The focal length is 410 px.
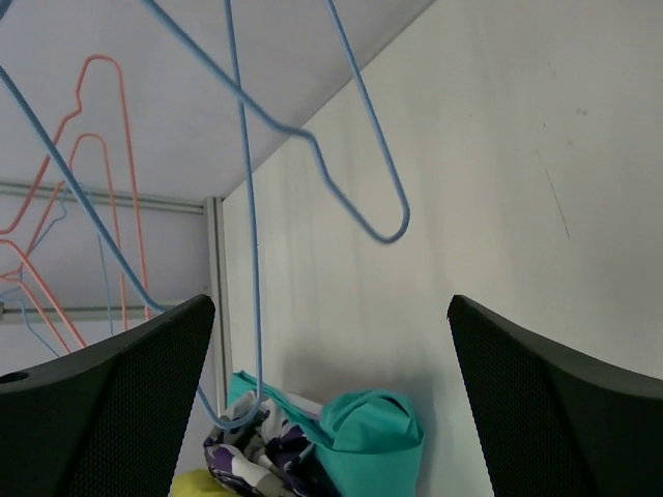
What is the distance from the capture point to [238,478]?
458 millimetres

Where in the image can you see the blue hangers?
[326,175]

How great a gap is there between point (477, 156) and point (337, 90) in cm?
32.7

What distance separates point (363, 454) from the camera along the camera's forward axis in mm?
399

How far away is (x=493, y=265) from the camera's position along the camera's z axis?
0.421m

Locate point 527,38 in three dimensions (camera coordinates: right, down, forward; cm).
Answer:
(19.5, -21.5, 40.6)

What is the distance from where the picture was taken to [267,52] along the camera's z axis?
59.1 centimetres

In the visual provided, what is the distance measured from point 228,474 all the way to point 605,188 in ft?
1.630

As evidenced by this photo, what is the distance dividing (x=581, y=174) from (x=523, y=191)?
0.055 metres

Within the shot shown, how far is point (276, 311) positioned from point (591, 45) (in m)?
0.643

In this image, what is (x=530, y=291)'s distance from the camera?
0.387 m

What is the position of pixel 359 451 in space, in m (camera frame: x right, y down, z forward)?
(0.024, 0.202, 0.404)

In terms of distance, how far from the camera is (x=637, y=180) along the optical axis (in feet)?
1.055

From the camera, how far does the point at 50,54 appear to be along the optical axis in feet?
1.799

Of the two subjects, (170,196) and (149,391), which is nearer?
(149,391)

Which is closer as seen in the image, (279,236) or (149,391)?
(149,391)

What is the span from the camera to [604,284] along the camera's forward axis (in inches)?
13.21

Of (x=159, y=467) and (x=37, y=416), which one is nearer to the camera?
(x=37, y=416)
